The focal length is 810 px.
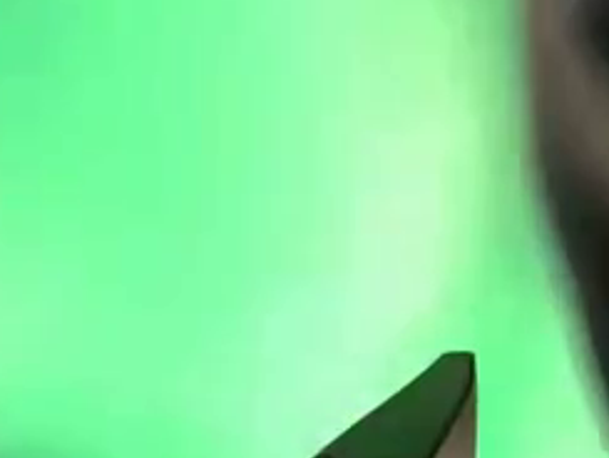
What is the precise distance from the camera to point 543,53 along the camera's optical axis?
0.156 meters

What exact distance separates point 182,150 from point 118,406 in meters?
0.089

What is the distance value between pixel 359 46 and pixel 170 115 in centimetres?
4.8

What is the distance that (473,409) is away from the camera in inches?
3.69

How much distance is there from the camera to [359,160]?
18.3cm

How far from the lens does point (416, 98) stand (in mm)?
171

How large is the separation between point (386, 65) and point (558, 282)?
6.5 cm

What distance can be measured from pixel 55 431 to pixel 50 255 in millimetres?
65

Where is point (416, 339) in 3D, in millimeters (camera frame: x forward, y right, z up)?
(204, 29, -28)

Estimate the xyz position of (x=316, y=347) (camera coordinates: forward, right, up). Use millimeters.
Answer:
(214, 4, -31)

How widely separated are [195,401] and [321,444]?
0.122 ft

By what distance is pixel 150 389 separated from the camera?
9.37 inches

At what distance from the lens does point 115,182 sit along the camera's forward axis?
0.205 metres

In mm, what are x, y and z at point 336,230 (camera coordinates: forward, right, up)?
(194, 8, 0)

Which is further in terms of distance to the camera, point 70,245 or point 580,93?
point 70,245

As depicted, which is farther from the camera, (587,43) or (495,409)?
(495,409)

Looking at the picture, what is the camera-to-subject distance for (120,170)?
20.3 centimetres

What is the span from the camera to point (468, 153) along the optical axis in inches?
6.86

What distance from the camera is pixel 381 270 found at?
196 millimetres

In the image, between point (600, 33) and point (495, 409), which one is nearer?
point (600, 33)

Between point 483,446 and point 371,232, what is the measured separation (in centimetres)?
7.2
